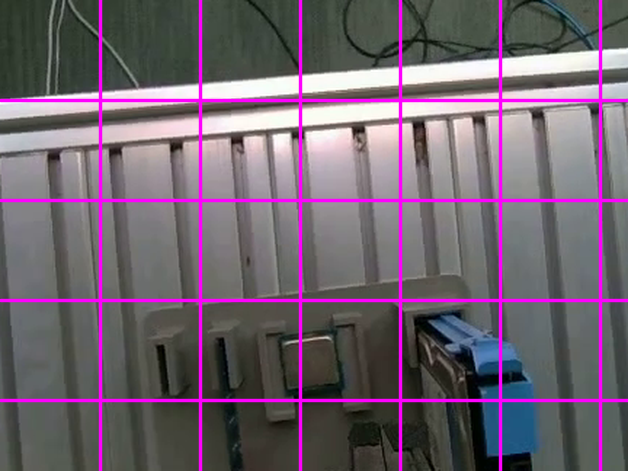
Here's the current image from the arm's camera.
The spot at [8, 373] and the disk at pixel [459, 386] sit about thirty centimetres from each other.
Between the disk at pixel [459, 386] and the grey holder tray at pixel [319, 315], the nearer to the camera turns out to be the disk.
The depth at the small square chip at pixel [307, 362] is thirty-six centimetres.
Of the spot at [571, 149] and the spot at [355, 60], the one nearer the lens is the spot at [571, 149].
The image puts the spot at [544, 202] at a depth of thirty-eight centimetres.
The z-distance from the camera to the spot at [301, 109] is thirty-eight centimetres.
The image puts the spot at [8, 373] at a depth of thirty-eight centimetres.
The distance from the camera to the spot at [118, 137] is thirty-eight centimetres.
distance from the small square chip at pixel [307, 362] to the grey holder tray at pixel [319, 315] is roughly three centimetres
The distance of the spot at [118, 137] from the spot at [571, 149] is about thirty centimetres.
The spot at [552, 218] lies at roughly thirty-eight centimetres from the camera.
